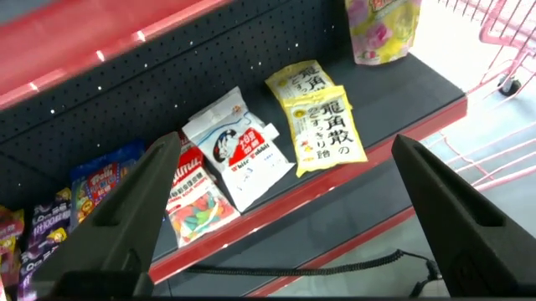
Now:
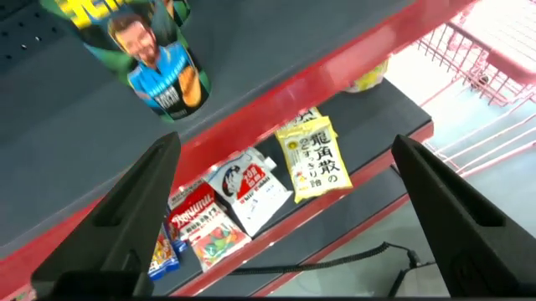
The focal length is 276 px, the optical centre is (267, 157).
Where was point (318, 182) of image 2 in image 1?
[326, 153]
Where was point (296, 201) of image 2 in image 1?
[299, 175]
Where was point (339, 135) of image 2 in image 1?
[354, 108]
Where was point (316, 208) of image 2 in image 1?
[321, 187]
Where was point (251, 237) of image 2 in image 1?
[241, 213]
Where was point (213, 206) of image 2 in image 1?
[200, 170]
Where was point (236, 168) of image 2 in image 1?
[232, 132]
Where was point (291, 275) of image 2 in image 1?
[288, 280]
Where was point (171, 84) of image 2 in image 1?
out of view
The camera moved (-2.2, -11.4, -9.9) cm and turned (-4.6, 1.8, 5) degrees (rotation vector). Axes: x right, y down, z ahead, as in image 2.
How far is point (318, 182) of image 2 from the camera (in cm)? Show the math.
Match in image 1: (326, 153)
Lens distortion: small
Without the rotation = (326, 153) rotated by (4.6, -1.8, -5) degrees = (316, 126)
Parallax in y = 126 - 182 = -56 px
Pixels from centre = 126 - 157 = -31 px
Depth = (focal length * move down - pixels from centre * move ahead) / parallax = (276 * (-11.4) - (-31) * (-9.9)) / (-56) = (-3146.4 - 306.9) / (-56) = -3453.3 / (-56) = 61.7 cm
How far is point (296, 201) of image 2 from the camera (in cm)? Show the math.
Match in image 1: (299, 175)
Lens distortion: small
Without the rotation = (299, 175) rotated by (4.6, -1.8, -5) degrees = (291, 150)
Parallax in y = 150 - 201 = -51 px
Pixels from centre = 150 - 157 = -7 px
Depth = (focal length * move down - pixels from centre * move ahead) / parallax = (276 * (-11.4) - (-7) * (-9.9)) / (-51) = (-3146.4 - 69.3) / (-51) = -3215.7 / (-51) = 63.1 cm
